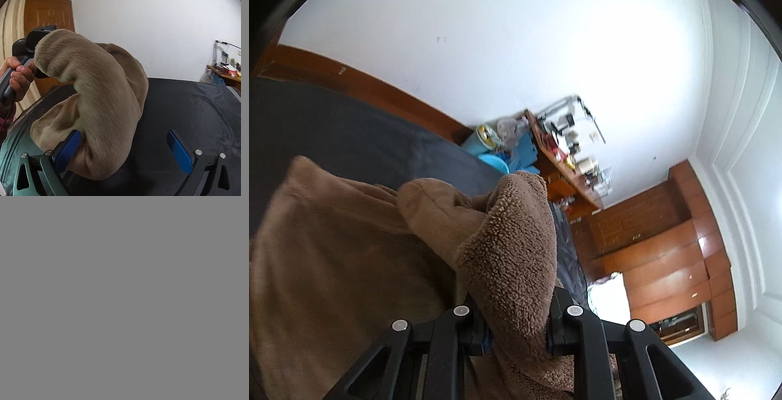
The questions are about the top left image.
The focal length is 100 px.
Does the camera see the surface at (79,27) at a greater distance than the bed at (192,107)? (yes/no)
yes
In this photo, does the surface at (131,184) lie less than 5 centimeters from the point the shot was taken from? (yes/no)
no
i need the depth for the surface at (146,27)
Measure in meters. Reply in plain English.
From the lens, the surface at (146,27) is about 1.168 meters away.
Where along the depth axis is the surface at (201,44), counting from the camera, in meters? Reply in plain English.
The depth of the surface at (201,44) is 1.004 meters.
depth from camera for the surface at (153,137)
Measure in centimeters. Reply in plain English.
The surface at (153,137) has a depth from the camera of 19.4 centimeters.
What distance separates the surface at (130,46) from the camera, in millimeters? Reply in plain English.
The range from the camera to the surface at (130,46) is 1397 millimeters.
